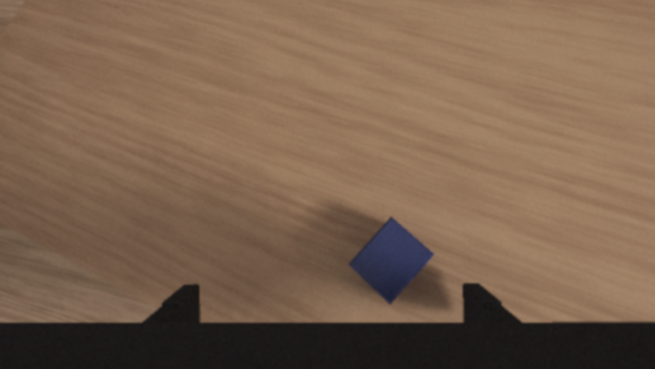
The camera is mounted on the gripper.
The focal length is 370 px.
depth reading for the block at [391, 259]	0.154 meters
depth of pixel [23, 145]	0.237 meters
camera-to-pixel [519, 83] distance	0.188 meters
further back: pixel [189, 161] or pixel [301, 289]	Pixel [189, 161]
